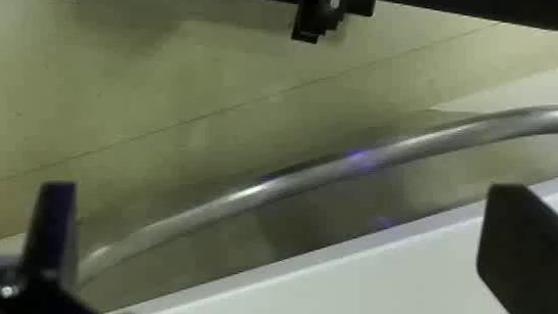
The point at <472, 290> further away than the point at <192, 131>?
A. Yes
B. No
B
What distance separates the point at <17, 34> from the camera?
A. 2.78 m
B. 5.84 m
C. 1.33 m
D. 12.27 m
C
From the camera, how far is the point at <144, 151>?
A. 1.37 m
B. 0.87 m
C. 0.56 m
A
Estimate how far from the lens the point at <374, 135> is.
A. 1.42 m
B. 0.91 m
A
